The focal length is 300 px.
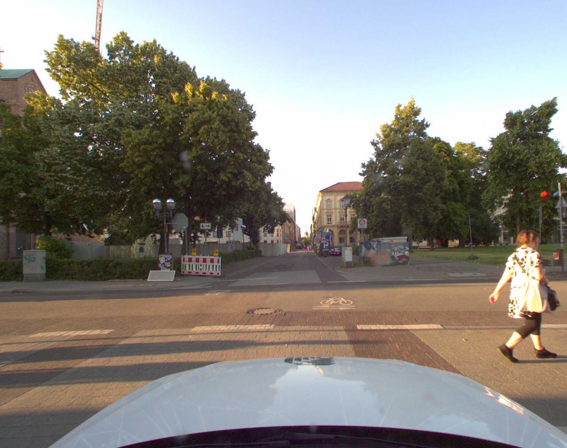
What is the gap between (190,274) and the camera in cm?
1709

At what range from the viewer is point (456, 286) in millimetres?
8668

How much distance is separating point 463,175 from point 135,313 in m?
39.3

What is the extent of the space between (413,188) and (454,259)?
10.4m

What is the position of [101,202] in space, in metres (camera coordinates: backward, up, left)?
(-17.76, 1.14, 10.01)

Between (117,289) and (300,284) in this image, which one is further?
(117,289)

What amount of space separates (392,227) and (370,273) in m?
46.5

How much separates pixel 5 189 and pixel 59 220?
4921 millimetres

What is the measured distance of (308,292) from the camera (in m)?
8.51

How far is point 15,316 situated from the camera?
7556 millimetres

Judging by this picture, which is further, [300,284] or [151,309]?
[300,284]

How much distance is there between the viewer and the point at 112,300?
865cm

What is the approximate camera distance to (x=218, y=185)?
58.4 feet

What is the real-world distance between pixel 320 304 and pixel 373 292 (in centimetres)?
205

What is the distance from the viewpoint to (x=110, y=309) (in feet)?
24.9

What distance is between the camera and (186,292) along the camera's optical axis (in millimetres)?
9759

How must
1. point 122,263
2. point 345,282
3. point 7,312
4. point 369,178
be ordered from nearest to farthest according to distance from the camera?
point 7,312, point 345,282, point 122,263, point 369,178

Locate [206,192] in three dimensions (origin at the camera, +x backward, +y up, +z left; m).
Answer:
(-17.90, 1.73, 4.33)

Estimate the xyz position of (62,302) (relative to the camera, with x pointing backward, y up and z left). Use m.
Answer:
(-8.78, -2.18, 6.08)

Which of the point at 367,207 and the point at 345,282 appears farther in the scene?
the point at 367,207

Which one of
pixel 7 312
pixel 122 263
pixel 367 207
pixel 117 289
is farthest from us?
pixel 367 207

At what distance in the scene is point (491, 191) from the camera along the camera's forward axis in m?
18.2

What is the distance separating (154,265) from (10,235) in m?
51.6
